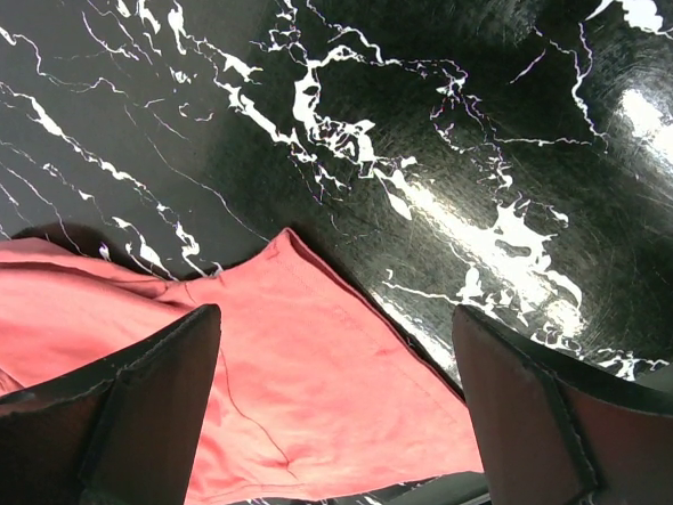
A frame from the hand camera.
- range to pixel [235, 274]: 28.3cm
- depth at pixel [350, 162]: 21.9cm
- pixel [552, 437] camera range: 8.1cm
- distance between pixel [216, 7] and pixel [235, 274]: 14.9cm
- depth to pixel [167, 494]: 10.5cm
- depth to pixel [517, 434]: 9.7cm
